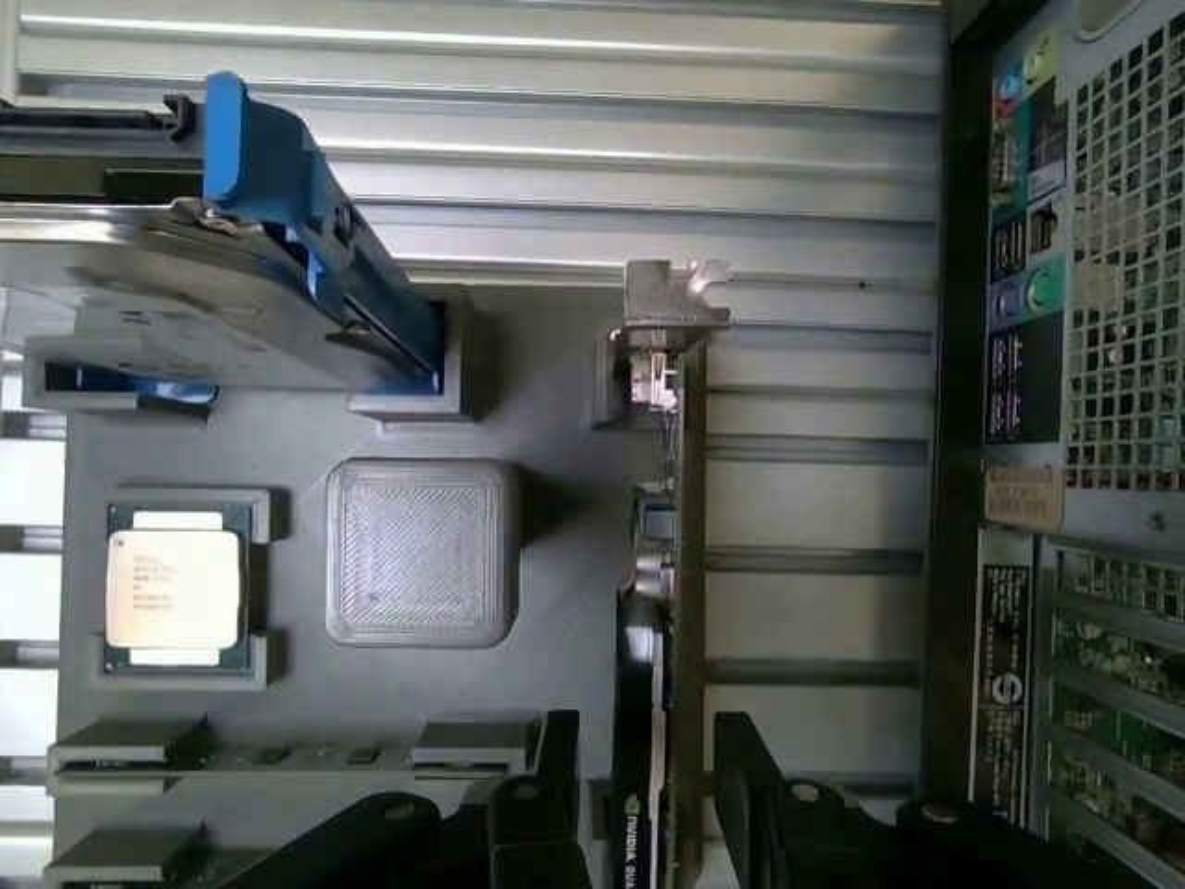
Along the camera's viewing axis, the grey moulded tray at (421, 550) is 108 millimeters out.
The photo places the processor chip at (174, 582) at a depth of 227 millimeters.
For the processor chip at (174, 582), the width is 42 millimeters.
